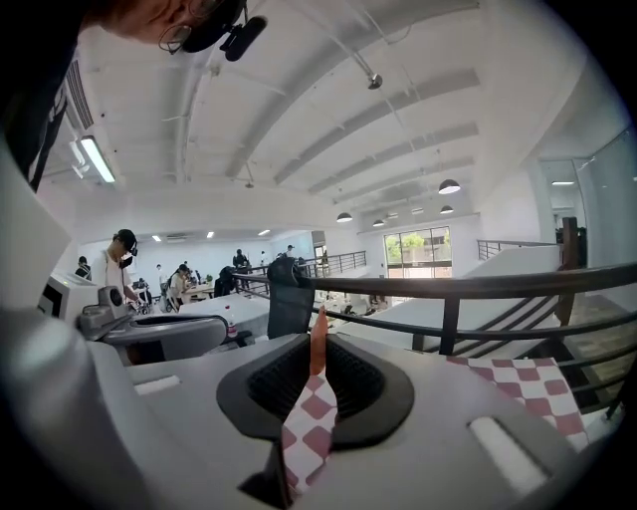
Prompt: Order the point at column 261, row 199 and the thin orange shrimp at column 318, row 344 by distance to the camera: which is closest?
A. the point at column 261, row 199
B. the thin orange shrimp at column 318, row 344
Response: B.

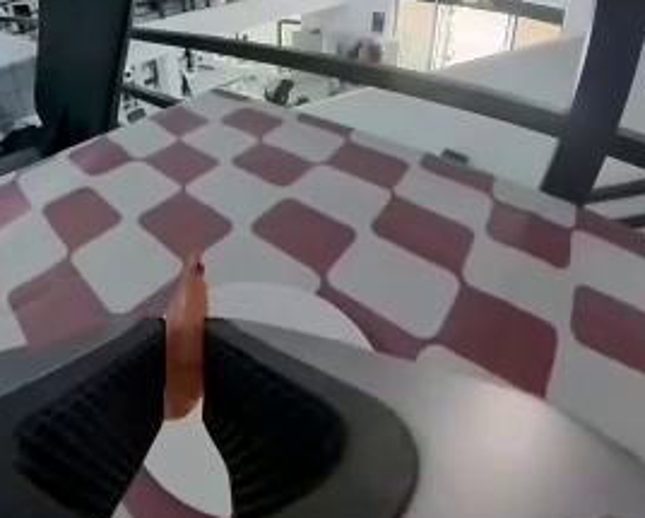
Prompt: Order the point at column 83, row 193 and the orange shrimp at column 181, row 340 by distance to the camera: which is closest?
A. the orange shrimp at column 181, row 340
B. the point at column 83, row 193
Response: A.

